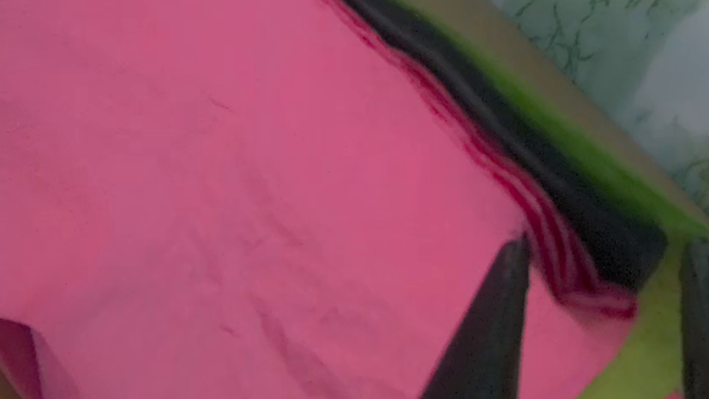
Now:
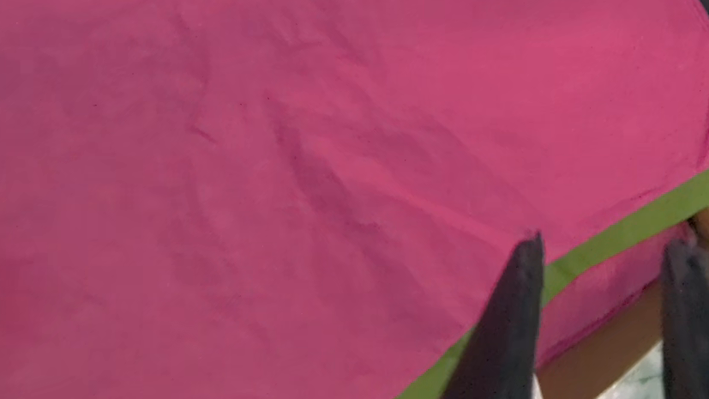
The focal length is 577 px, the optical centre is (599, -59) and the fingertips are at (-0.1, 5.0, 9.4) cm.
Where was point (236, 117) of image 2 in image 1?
[241, 313]
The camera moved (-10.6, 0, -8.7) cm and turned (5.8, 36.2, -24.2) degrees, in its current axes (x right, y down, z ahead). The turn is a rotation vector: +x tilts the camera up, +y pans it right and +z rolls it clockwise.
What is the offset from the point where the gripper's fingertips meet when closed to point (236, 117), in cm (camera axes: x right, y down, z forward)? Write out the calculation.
In image 1: (241, 313)
Lens distortion: small
With the camera's turn undone = (241, 313) rotated by (-5.8, -36.2, 24.2) degrees = (-1674, 470)
Disparity in x = -1674 - 236 = -1910 px
Pixels from centre = -1674 - 599 = -2273 px
Depth = (focal length · move right - pixels from centre · move ahead) / disparity = (577 · (-10.6) - (-2273) · (-8.7)) / (-1910) = (-6116.2 - 19775.1) / (-1910) = -25891.3 / (-1910) = 13.6 cm
Right of the camera ≈ -8.7 cm
Down from the camera ≈ 3.9 cm
Offset = (right, down, depth) - fingertips = (-8.7, 3.9, 13.6) - (-0.1, 5.0, 9.4) = (-8.6, -1.1, 4.2) cm
Between the fingers? no
